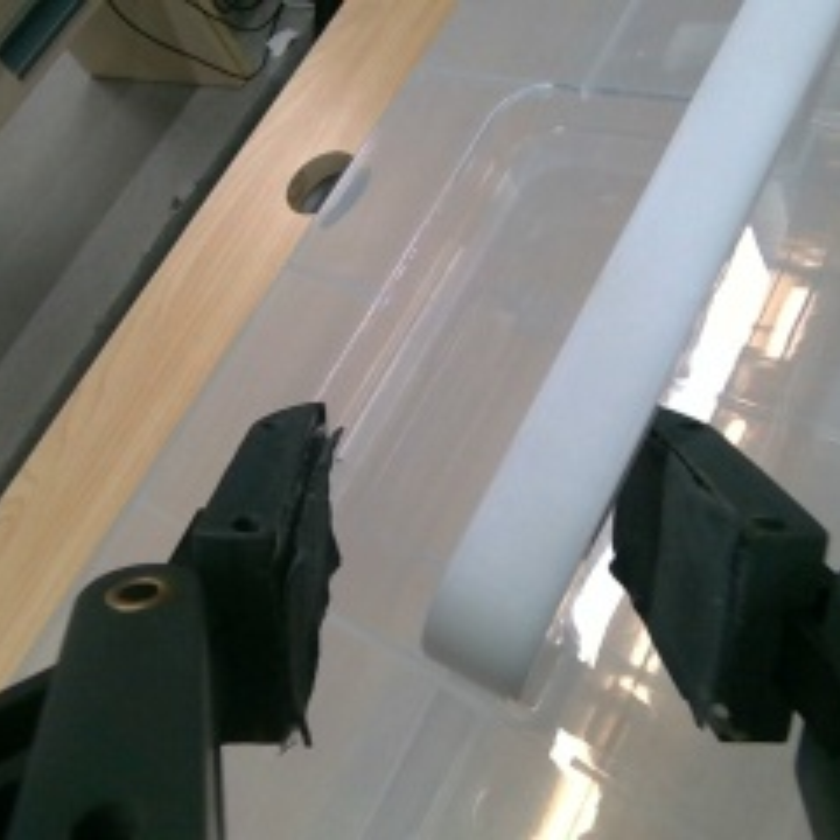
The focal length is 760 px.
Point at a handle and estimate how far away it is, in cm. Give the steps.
Location: (631, 330)
Endpoints: (586, 307), (681, 352)
Size in pixels = sqrt((681 - 586)**2 + (352 - 307)**2) = 105 px
Real size ~ 1.2 cm
Distance from the camera = focal length * real size / size in pixels = 760 * 1.2 / 105 = 8.7 cm
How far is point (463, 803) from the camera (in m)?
0.28
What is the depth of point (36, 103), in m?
1.99
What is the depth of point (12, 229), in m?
1.75
